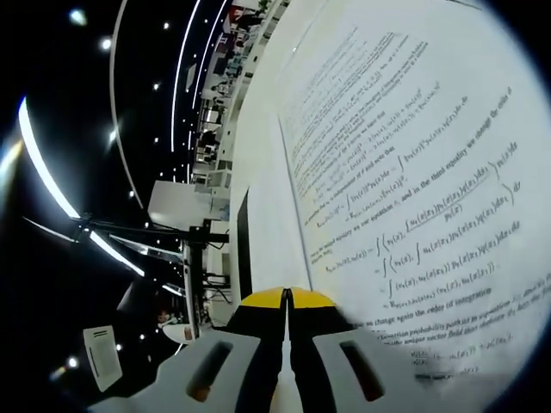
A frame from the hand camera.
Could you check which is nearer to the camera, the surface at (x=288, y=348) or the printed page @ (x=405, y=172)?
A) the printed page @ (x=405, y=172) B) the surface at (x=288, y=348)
A)
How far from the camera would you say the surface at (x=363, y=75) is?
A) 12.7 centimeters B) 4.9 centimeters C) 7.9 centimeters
C)
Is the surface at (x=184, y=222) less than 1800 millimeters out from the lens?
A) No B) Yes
A)
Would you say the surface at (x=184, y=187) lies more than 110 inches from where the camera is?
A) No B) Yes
B)
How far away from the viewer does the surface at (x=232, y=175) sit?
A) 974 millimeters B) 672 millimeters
B)
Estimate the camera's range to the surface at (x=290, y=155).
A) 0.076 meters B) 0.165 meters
B)
